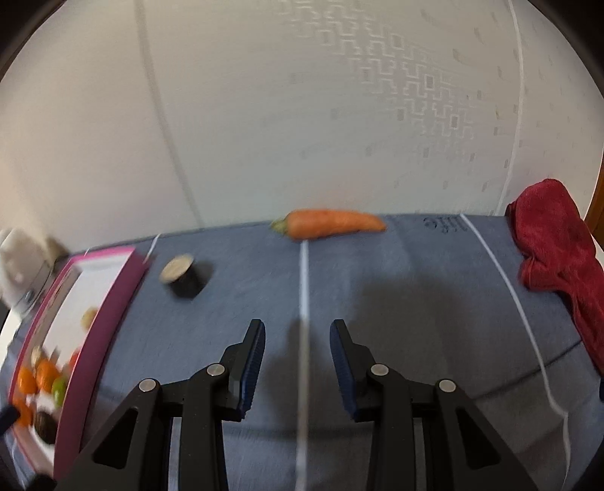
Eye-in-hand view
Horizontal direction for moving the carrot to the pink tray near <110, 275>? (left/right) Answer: left
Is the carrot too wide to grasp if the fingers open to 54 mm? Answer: no
